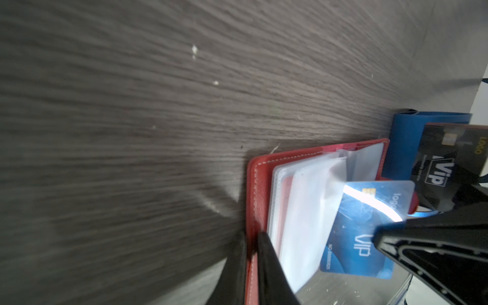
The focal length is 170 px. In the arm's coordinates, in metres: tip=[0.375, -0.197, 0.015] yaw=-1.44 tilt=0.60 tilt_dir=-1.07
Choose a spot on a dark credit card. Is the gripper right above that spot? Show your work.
Dark credit card: at (448, 156)
Going straight down, the gripper lands at: (245, 245)
Gap right in the image: about 0.210 m
Gap up in the image: about 0.022 m
Image right, in the arm's axes = (cos(yaw), sin(yaw)) = (cos(-1.44), sin(-1.44)) = (0.130, -0.991)
Image up, in the arm's axes = (-sin(yaw), cos(yaw)) = (0.991, 0.130)
Move = gap right * image right + gap up * image up = 0.210 * (0.130, -0.991) + 0.022 * (0.991, 0.130) = (0.049, -0.205) m
Goal = tip + move = (0.375, -0.197) + (0.049, -0.205) = (0.424, -0.402) m
Length of the move = sqrt(0.049^2 + (-0.205)^2) = 0.211 m
Lined up (within 0.02 m)? 0.211 >= 0.02, so no
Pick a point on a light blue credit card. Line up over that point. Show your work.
Light blue credit card: at (361, 238)
Going straight down, the gripper lands at: (245, 245)
Gap right in the image: about 0.080 m
Gap up in the image: about -0.016 m (measured in the arm's xy plane; from this camera angle, the point appears above the landing spot)
Image right, in the arm's axes = (cos(yaw), sin(yaw)) = (cos(-1.44), sin(-1.44)) = (0.130, -0.991)
Image up, in the arm's axes = (-sin(yaw), cos(yaw)) = (0.991, 0.130)
Move = gap right * image right + gap up * image up = 0.080 * (0.130, -0.991) + (-0.016) * (0.991, 0.130) = (-0.005, -0.081) m
Goal = tip + move = (0.375, -0.197) + (-0.005, -0.081) = (0.370, -0.278) m
Length of the move = sqrt((-0.005)^2 + (-0.081)^2) = 0.081 m
Already lined up (within 0.02 m)? 0.081 >= 0.02, so no
